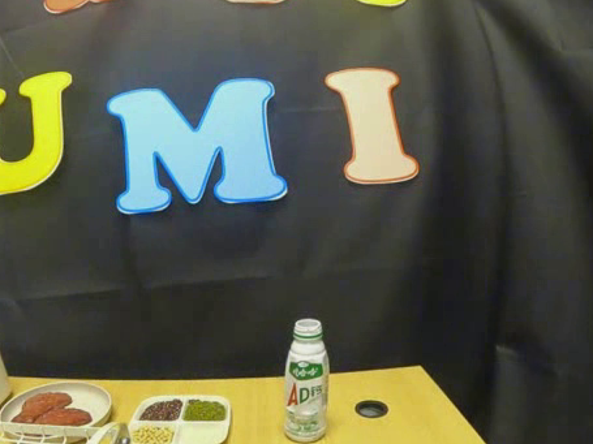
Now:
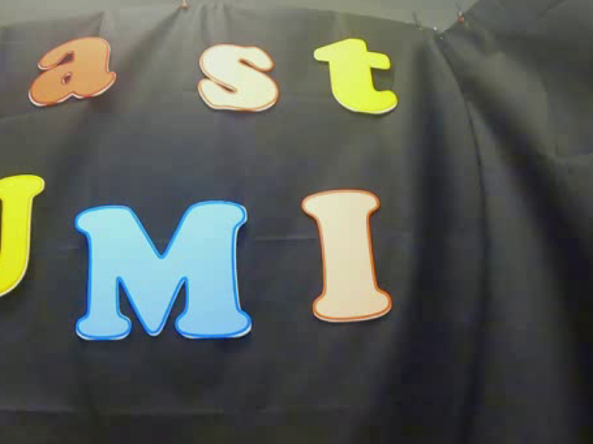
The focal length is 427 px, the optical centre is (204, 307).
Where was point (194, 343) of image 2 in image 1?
[234, 209]
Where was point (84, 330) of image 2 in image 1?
[124, 205]
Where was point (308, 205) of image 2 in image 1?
[330, 81]
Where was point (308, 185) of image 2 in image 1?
[329, 65]
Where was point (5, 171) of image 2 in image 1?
[30, 72]
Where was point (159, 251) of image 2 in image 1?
[193, 126]
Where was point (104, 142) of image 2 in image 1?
[126, 37]
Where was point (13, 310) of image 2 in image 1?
[51, 198]
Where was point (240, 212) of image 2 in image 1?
[267, 87]
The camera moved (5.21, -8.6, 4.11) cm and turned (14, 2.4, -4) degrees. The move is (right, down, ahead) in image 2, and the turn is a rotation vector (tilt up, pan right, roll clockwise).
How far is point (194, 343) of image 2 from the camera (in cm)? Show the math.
Match in image 1: (234, 209)
Lens distortion: too large to triangulate
Depth ≈ 82.8 cm
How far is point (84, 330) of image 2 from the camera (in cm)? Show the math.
Match in image 1: (124, 205)
Lens distortion: too large to triangulate
Depth ≈ 82.5 cm
